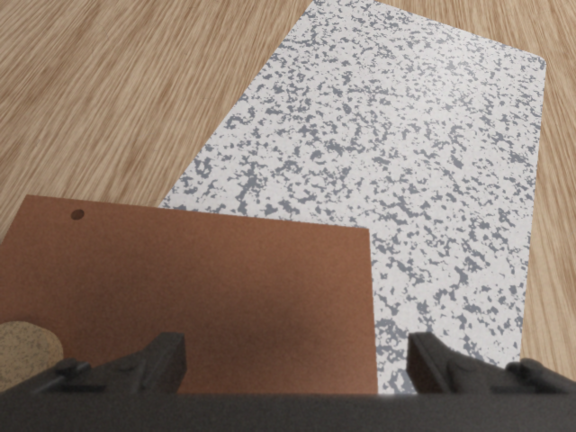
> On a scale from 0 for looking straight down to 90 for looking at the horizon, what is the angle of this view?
Around 29 degrees
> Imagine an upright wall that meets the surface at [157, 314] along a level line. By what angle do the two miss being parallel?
Around 90 degrees
